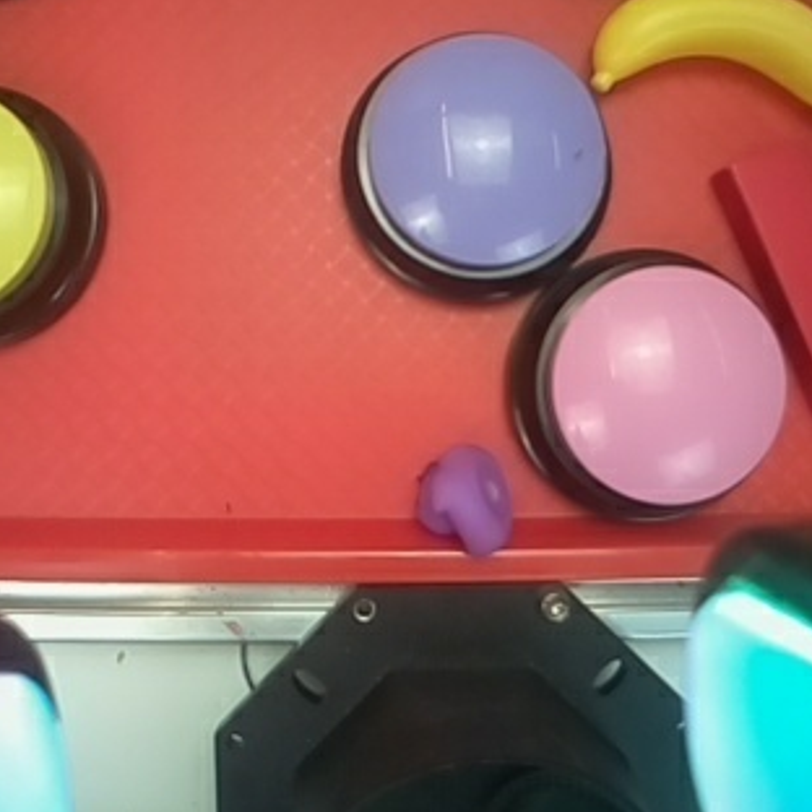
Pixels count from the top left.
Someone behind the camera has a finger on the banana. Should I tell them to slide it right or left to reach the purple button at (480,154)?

left

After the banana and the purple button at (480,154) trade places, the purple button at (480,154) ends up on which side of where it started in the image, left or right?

right

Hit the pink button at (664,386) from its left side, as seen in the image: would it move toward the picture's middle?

no

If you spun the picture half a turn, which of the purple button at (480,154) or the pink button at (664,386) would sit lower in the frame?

the purple button

